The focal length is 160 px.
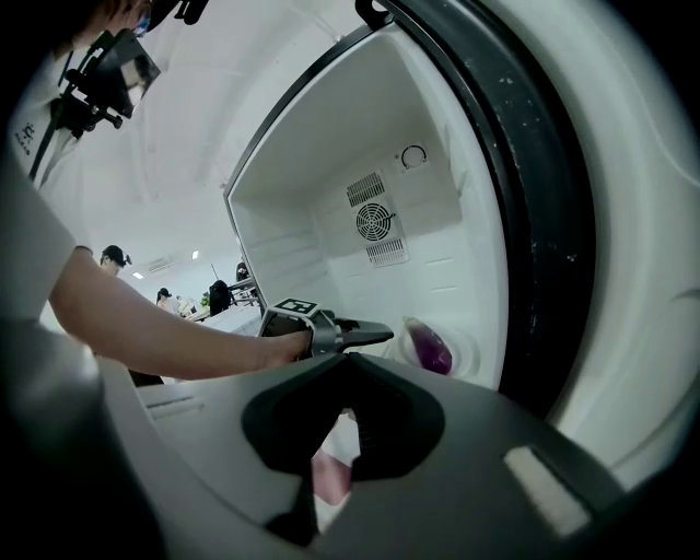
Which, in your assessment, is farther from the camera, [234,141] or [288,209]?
[234,141]

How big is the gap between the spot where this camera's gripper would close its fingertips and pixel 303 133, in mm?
278

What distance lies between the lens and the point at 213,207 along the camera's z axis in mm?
3244

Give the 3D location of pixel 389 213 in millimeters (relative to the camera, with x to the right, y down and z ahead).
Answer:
(84, -136, 333)

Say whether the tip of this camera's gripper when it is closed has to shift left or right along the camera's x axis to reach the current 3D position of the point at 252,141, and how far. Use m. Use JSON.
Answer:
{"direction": "left", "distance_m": 0.145}

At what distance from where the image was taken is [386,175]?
304 millimetres

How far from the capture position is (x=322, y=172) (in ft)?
1.024

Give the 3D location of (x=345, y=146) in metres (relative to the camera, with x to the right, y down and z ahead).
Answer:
(-0.009, -0.228, 0.242)

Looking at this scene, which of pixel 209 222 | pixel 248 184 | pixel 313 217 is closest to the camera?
pixel 248 184

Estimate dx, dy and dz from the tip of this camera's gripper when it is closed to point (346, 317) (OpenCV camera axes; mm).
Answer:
(-6, 75, 414)

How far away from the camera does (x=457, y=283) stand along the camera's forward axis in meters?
0.303

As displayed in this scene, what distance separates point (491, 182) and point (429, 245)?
0.264 metres

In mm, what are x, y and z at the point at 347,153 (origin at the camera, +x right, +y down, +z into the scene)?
(-6, -232, 266)

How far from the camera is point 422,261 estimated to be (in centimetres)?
33.4

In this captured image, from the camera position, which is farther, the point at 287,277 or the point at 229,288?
the point at 229,288

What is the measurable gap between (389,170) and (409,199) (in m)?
0.073

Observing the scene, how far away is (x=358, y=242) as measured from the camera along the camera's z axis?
404 mm

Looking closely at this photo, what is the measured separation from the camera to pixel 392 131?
0.221 metres

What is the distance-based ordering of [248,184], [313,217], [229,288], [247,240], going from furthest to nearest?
[229,288] → [313,217] → [247,240] → [248,184]

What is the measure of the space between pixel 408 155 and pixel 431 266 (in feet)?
0.740

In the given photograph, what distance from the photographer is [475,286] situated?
0.280 metres

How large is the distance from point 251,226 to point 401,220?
1.061ft

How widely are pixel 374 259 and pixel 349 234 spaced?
0.090m

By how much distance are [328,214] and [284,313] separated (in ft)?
0.967

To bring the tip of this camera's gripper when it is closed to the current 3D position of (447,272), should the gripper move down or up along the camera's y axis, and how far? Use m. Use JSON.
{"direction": "up", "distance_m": 0.063}

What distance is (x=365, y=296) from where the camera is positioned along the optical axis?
1.489ft
